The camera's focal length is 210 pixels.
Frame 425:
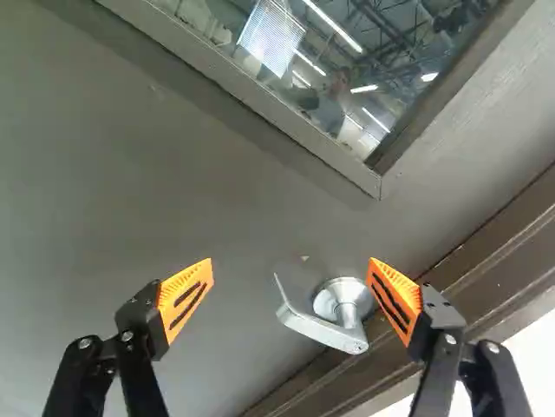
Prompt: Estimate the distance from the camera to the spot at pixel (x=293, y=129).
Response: 195 millimeters

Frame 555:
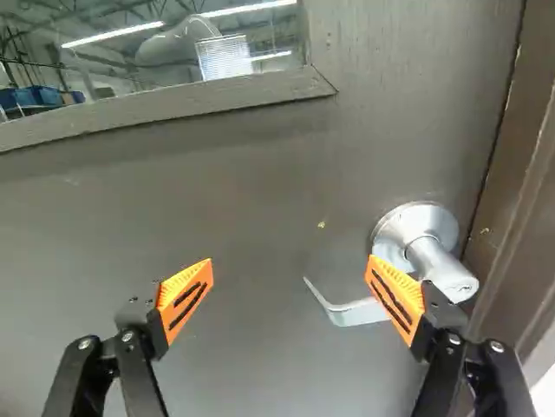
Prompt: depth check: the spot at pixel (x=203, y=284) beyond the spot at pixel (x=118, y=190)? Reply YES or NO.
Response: NO

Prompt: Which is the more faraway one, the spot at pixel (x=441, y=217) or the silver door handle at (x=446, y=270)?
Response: the spot at pixel (x=441, y=217)

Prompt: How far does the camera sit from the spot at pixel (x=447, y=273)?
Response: 161 millimeters

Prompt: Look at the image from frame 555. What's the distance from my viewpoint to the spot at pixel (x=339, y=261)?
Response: 237 millimeters

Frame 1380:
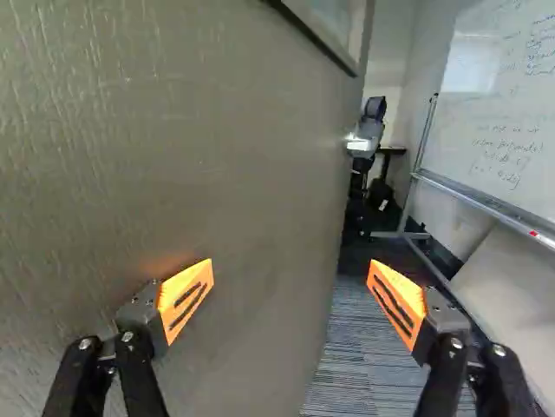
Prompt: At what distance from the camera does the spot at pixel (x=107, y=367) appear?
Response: 99 millimeters

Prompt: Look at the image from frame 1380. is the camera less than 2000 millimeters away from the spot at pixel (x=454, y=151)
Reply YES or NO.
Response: YES

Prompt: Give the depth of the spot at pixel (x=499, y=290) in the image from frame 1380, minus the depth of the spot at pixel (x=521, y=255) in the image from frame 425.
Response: 888 millimeters

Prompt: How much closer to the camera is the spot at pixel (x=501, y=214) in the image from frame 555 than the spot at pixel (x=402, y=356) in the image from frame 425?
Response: 84 millimeters

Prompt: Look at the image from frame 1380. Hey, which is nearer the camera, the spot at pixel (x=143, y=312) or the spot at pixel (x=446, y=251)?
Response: the spot at pixel (x=143, y=312)

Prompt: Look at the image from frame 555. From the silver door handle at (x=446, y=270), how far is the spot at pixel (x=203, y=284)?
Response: 194 millimeters

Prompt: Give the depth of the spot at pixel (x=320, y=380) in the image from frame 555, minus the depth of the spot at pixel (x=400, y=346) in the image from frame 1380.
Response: -693 millimeters

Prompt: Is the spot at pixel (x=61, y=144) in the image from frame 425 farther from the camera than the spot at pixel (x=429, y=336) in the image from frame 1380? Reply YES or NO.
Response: YES

